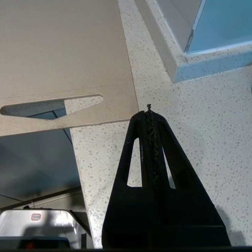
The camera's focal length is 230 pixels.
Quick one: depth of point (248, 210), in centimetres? About 27.8 cm.
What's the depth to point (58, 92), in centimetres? About 34.6 cm.
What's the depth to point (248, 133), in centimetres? About 32.3 cm.
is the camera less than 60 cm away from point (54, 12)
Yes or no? Yes.
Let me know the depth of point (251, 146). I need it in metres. About 0.314 m.
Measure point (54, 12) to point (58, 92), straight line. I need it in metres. About 0.168 m.
